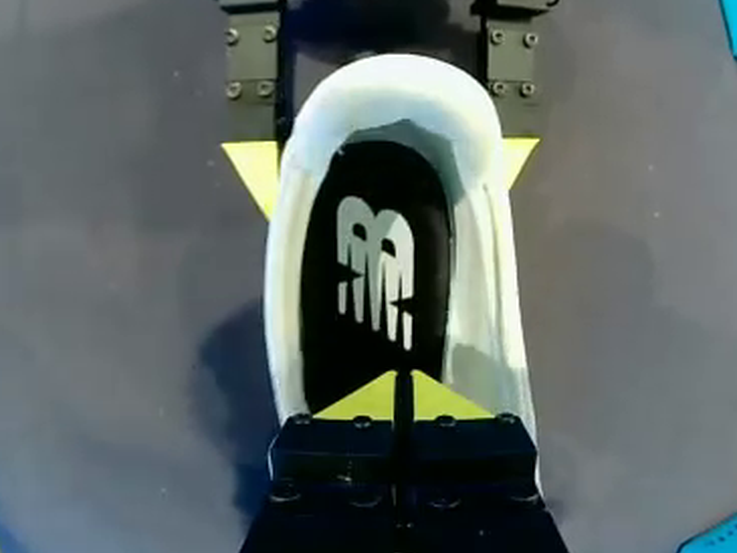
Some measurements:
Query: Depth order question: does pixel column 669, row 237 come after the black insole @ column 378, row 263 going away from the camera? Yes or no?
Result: Yes.
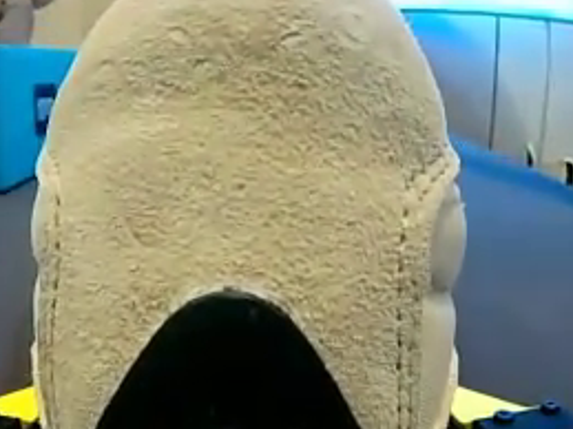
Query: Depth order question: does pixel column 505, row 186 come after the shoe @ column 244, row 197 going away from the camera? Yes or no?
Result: Yes.
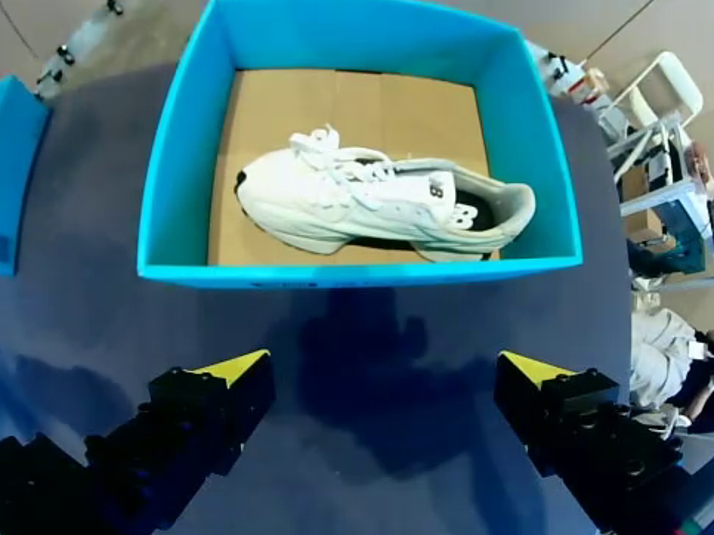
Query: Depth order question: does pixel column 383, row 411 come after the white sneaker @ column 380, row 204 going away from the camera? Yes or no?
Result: Yes.
